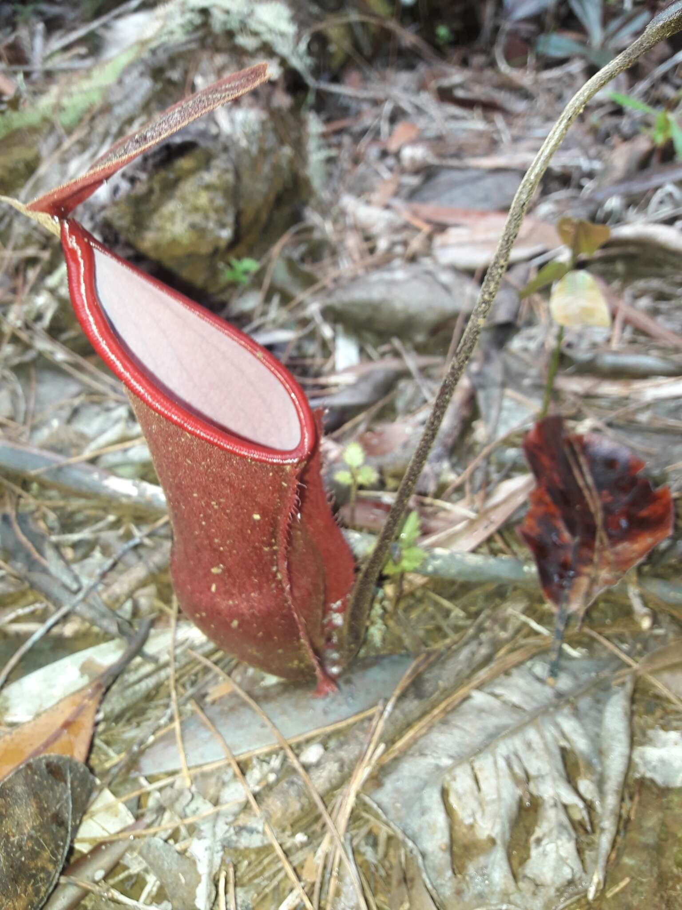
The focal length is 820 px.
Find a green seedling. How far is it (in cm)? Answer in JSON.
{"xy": [572, 289], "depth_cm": 20.0}
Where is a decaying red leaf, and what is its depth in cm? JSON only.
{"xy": [588, 513], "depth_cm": 19.6}
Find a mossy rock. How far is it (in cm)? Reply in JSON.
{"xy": [219, 199], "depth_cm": 27.7}
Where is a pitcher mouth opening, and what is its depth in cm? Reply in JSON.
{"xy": [185, 357], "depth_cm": 17.2}
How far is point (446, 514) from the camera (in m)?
0.224
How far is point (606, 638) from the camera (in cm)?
19.2
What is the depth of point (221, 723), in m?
0.188
